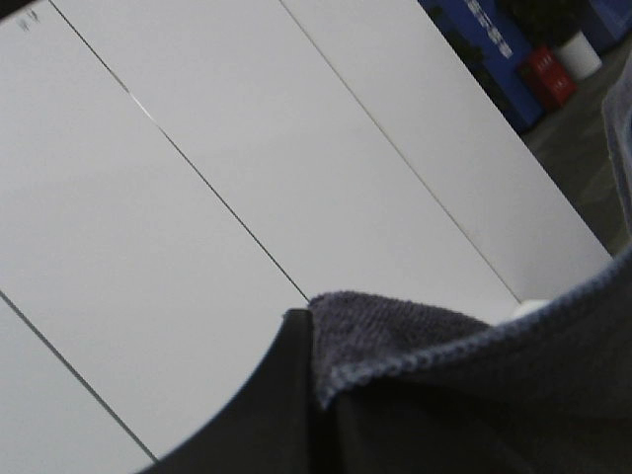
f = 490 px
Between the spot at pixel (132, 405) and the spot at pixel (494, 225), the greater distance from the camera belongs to the spot at pixel (494, 225).
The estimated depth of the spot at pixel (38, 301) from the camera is 0.842 m.
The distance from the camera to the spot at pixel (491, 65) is 3.878 m.
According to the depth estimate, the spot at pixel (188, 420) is 0.892 m from the camera.
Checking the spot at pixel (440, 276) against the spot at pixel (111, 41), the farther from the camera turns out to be the spot at pixel (440, 276).
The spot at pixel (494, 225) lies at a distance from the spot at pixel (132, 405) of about 0.884 m.
